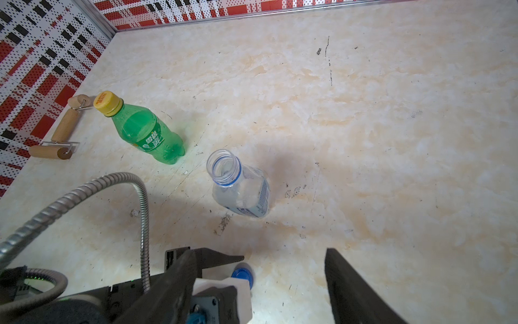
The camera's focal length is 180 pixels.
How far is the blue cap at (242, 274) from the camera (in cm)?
25.4
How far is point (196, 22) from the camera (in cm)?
59.3
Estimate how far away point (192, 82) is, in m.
0.48
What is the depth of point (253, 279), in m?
0.27
